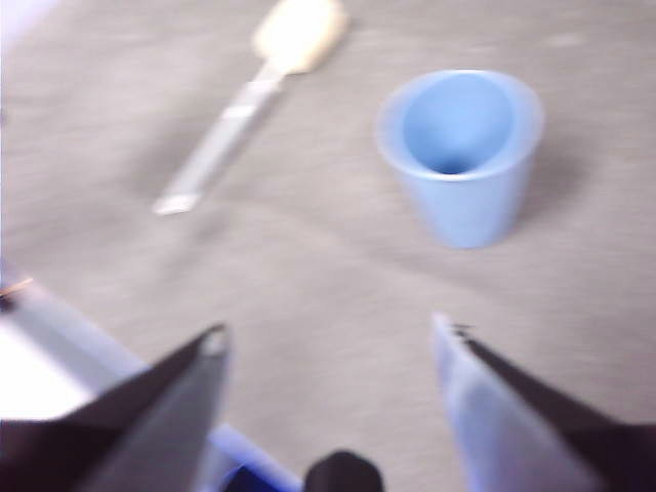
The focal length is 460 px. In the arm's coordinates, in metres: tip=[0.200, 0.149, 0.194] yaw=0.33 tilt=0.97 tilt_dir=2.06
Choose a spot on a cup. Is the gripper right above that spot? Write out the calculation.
Cup: pixel (458, 132)
Going straight down, the gripper lands at: (401, 451)
Gap right in the picture ≈ 0.061 m
Gap up in the picture ≈ 0.190 m
Picture right, in the arm's axes = (cos(yaw), sin(yaw)) = (cos(0.33), sin(0.33)) = (0.946, 0.324)
Picture up, in the arm's axes = (-sin(yaw), cos(yaw)) = (-0.324, 0.946)
Move = gap right · picture right + gap up · picture up = 0.061 · (0.946, 0.324) + 0.190 · (-0.324, 0.946) = (-0.004, 0.200) m
Target = tip + move = (0.200, 0.149) + (-0.004, 0.200) = (0.196, 0.349) m
Length of the move = √((-0.004)² + 0.200²) = 0.200 m
Lined up (within 0.02 m)? 0.200 ≥ 0.02, so no
